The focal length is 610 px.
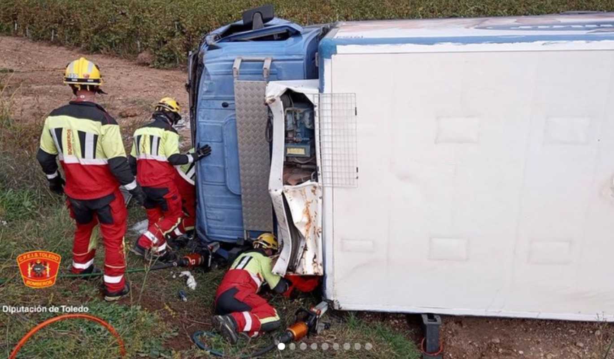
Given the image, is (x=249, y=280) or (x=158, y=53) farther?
(x=158, y=53)

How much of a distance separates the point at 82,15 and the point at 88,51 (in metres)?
0.93

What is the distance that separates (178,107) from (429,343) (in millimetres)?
3081

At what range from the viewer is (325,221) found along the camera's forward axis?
4.12 m

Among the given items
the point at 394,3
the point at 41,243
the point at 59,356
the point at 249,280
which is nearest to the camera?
the point at 59,356

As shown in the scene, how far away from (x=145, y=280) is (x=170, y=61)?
10.5m

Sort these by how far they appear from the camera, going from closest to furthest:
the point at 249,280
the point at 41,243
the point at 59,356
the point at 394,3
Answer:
the point at 59,356, the point at 249,280, the point at 41,243, the point at 394,3

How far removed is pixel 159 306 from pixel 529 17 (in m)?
3.96

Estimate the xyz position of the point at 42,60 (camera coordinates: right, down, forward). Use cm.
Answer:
(-655, -295, 1516)

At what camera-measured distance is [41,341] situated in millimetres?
3760

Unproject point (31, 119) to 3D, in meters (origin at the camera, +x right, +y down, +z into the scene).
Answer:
(-4.01, -0.88, 8.91)

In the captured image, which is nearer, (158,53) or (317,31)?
(317,31)

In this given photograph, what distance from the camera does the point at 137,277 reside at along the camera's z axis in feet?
16.1

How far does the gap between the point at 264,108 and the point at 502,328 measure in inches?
94.0

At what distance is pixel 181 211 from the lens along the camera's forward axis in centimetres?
563

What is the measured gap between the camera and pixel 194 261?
502cm

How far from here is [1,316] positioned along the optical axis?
4016 mm

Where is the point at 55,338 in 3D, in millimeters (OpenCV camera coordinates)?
(-1562, 987, 3801)

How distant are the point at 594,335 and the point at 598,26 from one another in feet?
7.04

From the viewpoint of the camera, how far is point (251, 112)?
4605mm

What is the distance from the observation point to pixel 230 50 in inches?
185

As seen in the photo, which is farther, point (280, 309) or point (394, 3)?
point (394, 3)

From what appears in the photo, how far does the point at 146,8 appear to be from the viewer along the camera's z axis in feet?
47.3
